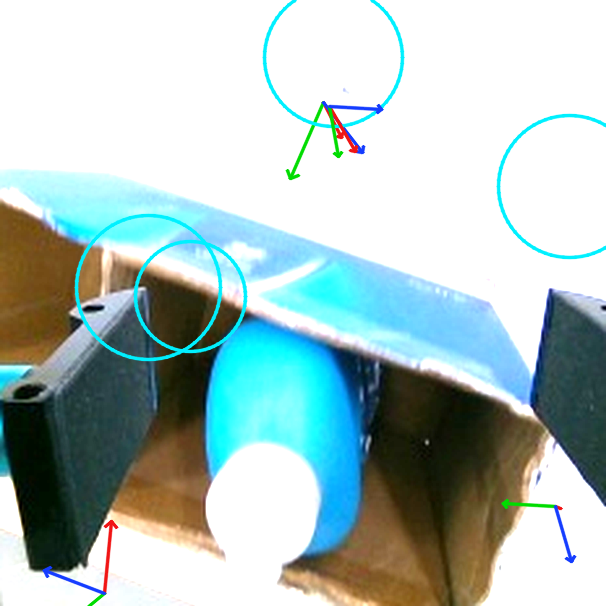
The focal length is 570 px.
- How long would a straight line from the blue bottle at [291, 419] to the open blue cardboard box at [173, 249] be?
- 7.3 cm
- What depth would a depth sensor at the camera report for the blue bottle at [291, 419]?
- 18.4 cm
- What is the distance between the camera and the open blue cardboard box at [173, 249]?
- 20.1 cm
